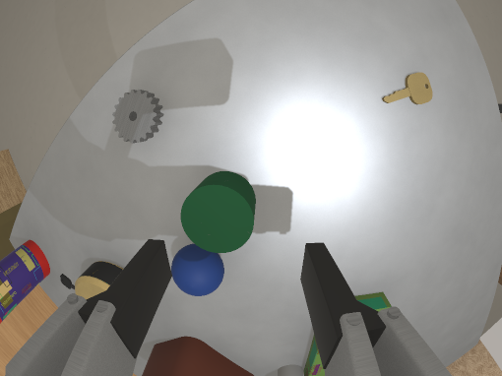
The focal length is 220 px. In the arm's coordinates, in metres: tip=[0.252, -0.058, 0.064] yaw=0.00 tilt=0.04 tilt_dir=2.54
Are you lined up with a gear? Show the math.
Gear: at (144, 119)
Where the gripper would land: (238, 240)
Offset right in the picture ≈ -0.065 m
Offset up in the picture ≈ 0.072 m
Picture right, in the arm's axes = (cos(yaw), sin(yaw)) = (cos(0.00), sin(0.00)) = (1.000, 0.000)
Picture up, in the arm's axes = (-sin(yaw), cos(yaw)) = (0.000, 1.000)
Move = offset right × picture right + offset up × picture up = -0.065 × (1.000, 0.000) + 0.072 × (0.000, 1.000) = (-0.065, 0.072) m
Goal = tip + move = (0.252, -0.058) + (-0.065, 0.072) = (0.187, 0.014) m
Length of the move = √((-0.065)² + 0.072²) = 0.097 m
Lined up (within 0.02 m)? 0.097 ≥ 0.02, so no
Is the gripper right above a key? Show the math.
Key: at (413, 90)
Where the gripper would land: (238, 240)
Offset right in the picture ≈ 0.125 m
Offset up in the picture ≈ 0.103 m
Picture right, in the arm's axes = (cos(yaw), sin(yaw)) = (cos(0.00), sin(0.00)) = (1.000, 0.000)
Picture up, in the arm's axes = (-sin(yaw), cos(yaw)) = (0.000, 1.000)
Move = offset right × picture right + offset up × picture up = 0.125 × (1.000, 0.000) + 0.103 × (0.000, 1.000) = (0.125, 0.103) m
Goal = tip + move = (0.252, -0.058) + (0.125, 0.103) = (0.377, 0.045) m
Length of the move = √(0.125² + 0.103²) = 0.162 m
Lined up (within 0.02 m)? 0.162 ≥ 0.02, so no
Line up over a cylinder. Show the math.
Cylinder: at (219, 213)
Where the gripper would land: (238, 240)
Offset right in the picture ≈ -0.010 m
Offset up in the picture ≈ 0.017 m
Picture right, in the arm's axes = (cos(yaw), sin(yaw)) = (cos(0.00), sin(0.00)) = (1.000, 0.000)
Picture up, in the arm's axes = (-sin(yaw), cos(yaw)) = (0.000, 1.000)
Move = offset right × picture right + offset up × picture up = -0.010 × (1.000, 0.000) + 0.017 × (0.000, 1.000) = (-0.010, 0.017) m
Goal = tip + move = (0.252, -0.058) + (-0.010, 0.017) = (0.242, -0.041) m
Length of the move = √((-0.010)² + 0.017²) = 0.01972 m
Already lined up (within 0.02 m)? 0.01972 < 0.02, so yes
